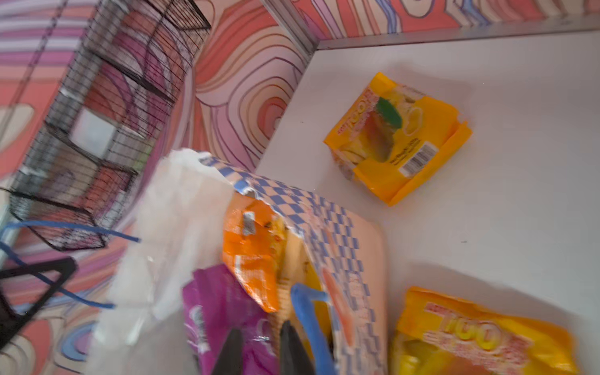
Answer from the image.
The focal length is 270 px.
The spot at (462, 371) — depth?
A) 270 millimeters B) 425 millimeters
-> A
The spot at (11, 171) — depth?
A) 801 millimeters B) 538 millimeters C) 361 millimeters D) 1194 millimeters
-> C
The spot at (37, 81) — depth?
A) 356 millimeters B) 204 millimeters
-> A
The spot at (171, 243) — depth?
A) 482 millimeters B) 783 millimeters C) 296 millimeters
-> C
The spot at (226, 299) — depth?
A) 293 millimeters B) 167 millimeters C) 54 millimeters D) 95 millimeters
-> A
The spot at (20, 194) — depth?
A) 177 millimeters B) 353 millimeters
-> B
